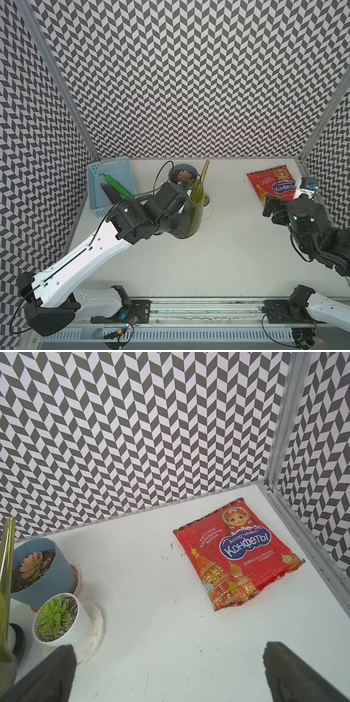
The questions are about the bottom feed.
Input: If the hand keeps moving straight where it points, how far until the fingertips are level with the green succulent @ (55, 618)? [millimeters]
Output: roughly 206 mm
Input: sideways move needed to align with the green succulent @ (55, 618)? [millimeters]
Output: left by 199 mm
